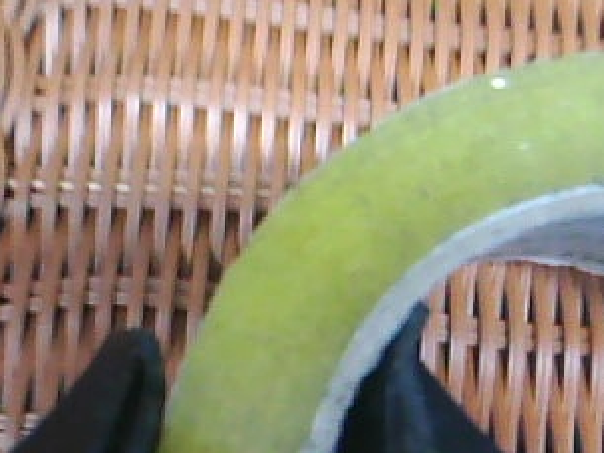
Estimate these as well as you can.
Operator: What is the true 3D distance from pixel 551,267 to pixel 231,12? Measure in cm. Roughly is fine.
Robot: Around 8 cm
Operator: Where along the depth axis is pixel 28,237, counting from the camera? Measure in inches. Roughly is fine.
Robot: Around 7 in
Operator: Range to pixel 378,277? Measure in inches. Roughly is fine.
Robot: Around 4 in
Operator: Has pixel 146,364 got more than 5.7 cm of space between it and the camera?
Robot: Yes
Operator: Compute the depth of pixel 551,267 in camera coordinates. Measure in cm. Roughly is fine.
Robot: Around 19 cm
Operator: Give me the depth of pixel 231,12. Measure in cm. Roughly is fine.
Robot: Around 20 cm
